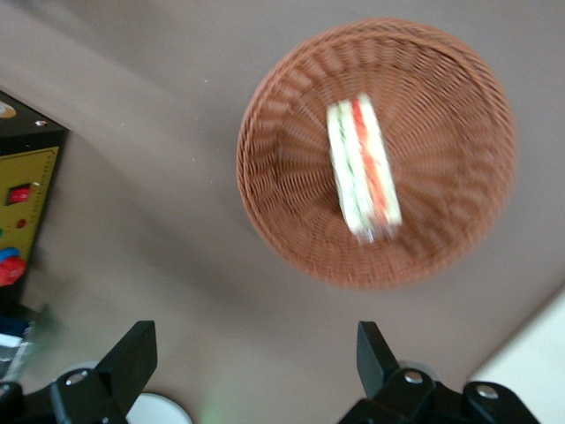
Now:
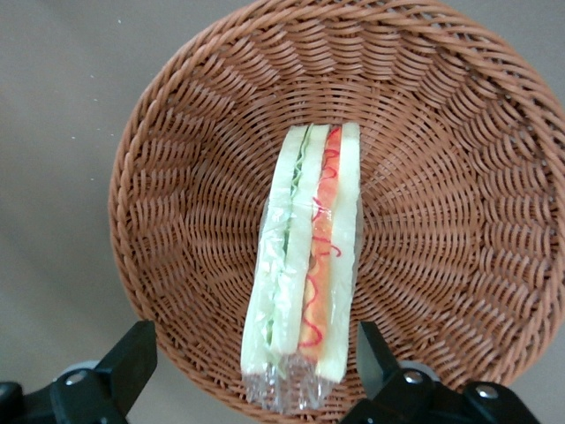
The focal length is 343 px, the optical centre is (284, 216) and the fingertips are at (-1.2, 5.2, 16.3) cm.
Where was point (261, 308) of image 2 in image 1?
[350, 195]
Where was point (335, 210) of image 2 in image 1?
[370, 144]
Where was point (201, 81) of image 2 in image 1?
[272, 100]
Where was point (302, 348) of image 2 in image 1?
[377, 209]
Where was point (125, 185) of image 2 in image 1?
[247, 170]
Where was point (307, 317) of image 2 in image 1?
[373, 195]
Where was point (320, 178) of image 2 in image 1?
[356, 130]
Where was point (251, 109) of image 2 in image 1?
[300, 105]
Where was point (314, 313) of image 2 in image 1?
[377, 193]
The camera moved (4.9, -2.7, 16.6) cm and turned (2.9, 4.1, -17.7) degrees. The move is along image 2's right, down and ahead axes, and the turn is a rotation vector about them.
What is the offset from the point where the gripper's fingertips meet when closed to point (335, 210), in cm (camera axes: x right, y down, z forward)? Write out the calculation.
In image 1: (370, 144)
Lens distortion: small
Without the rotation = (370, 144) rotated by (-2.9, -4.1, 17.7) degrees = (359, 188)
Disparity in x = 359 - 335 = 24 px
Pixels from centre = 359 - 284 = 75 px
Depth = (focal length * move right - pixels from centre * move ahead) / disparity = (343 * 4.9 - 75 * 16.6) / 24 = (1680.7 - 1245) / 24 = 435.7 / 24 = 18.2 cm
Right of the camera = (x - centre x) * depth / focal length = (335 - 284) * 18.2 / 343 = 2.7 cm
Down from the camera = (y - centre y) * depth / focal length = (210 - 216) * 18.2 / 343 = -0.3 cm
Offset = (right, down, depth) - fingertips = (2.7, -0.3, 18.2) - (-1.2, 5.2, 16.3) = (3.9, -5.5, 1.9) cm
Would the fingertips close on that exact spot? no
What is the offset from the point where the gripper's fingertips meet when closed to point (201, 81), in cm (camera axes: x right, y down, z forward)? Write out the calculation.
In image 1: (272, 100)
Lens distortion: small
Without the rotation = (272, 100) rotated by (-2.9, -4.1, 17.7) degrees = (281, 117)
Disparity in x = 281 - 201 = 80 px
Pixels from centre = 281 - 284 = -3 px
Depth = (focal length * move right - pixels from centre * move ahead) / disparity = (343 * 4.9 - (-3) * 16.6) / 80 = (1680.7 - (-49.8)) / 80 = 1730.5 / 80 = 21.6 cm
Right of the camera = (x - centre x) * depth / focal length = (201 - 284) * 21.6 / 343 = -5.2 cm
Down from the camera = (y - centre y) * depth / focal length = (81 - 216) * 21.6 / 343 = -8.5 cm
Offset = (right, down, depth) - fingertips = (-5.2, -8.5, 21.6) - (-1.2, 5.2, 16.3) = (-4.0, -13.7, 5.3) cm
Would the fingertips close on that exact spot? no
